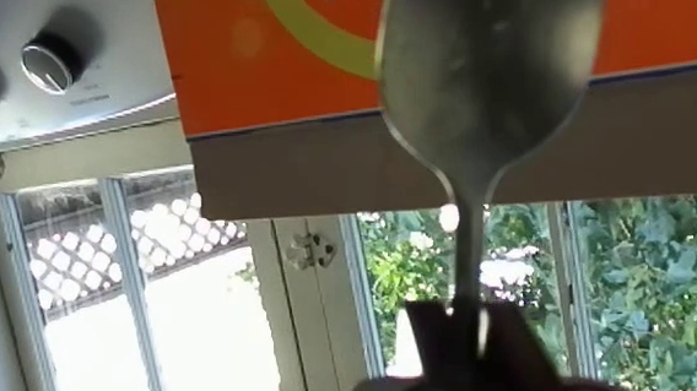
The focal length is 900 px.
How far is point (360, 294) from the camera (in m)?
1.408
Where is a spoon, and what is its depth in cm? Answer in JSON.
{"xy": [493, 11], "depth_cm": 14.1}
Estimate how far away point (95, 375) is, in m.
1.935
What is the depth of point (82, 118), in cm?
79.3
